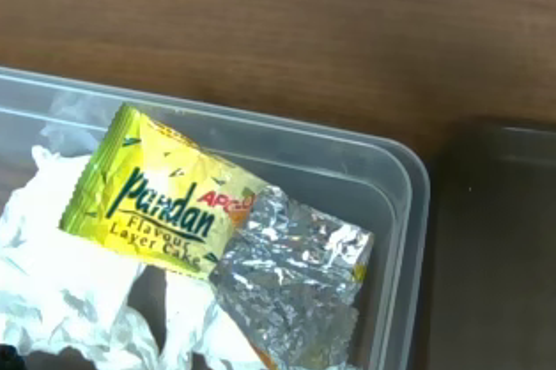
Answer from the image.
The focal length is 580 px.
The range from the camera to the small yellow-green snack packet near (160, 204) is 24.1 cm.
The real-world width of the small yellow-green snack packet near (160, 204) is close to 6.4 cm.
